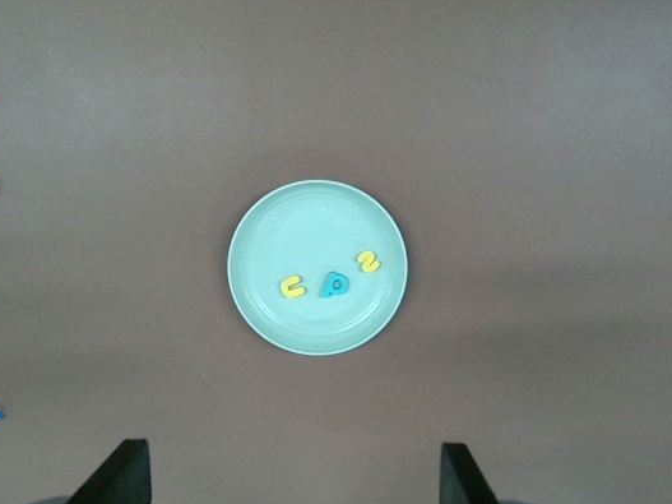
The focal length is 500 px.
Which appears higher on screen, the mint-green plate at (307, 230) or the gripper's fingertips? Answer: The mint-green plate at (307, 230)
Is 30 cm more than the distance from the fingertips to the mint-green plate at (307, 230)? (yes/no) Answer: No
